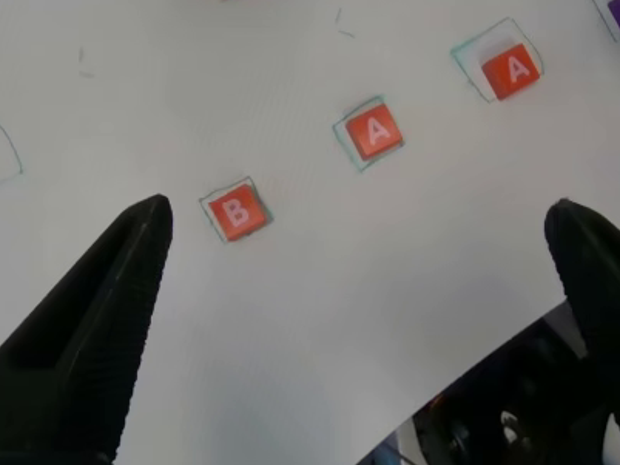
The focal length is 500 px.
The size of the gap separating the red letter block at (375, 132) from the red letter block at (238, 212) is 7.8 cm.
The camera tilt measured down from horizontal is 85 degrees.
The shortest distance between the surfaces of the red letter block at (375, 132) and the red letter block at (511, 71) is 8.3 cm.
